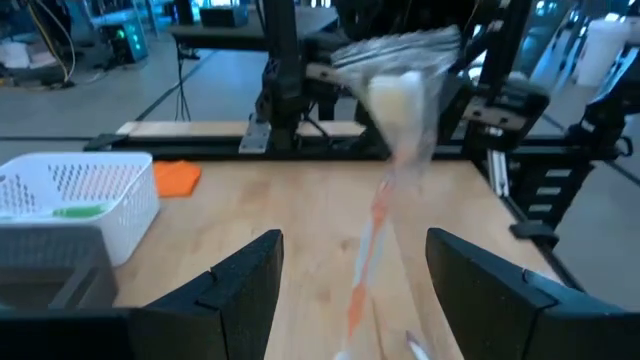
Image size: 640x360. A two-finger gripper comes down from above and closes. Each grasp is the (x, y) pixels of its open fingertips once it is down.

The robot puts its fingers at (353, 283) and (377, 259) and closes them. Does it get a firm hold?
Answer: No

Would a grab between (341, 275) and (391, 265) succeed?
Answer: Yes

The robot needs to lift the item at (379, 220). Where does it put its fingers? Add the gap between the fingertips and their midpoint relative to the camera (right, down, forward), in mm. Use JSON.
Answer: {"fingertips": [[351, 256], [385, 263]], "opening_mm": 44, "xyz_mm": [58, 97, 408]}

